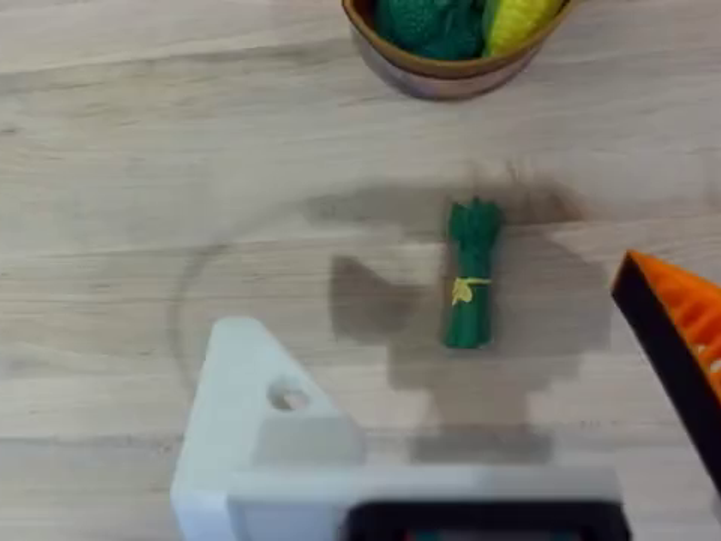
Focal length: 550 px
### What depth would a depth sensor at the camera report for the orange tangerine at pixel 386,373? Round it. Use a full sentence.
I'd need a view that shows the orange tangerine, and this one doesn't.

### How far is the green vegetable at pixel 472,277 from where the picture was taken? Roughly is fine. Use a full sentence.
The range from the camera to the green vegetable at pixel 472,277 is 363 mm.

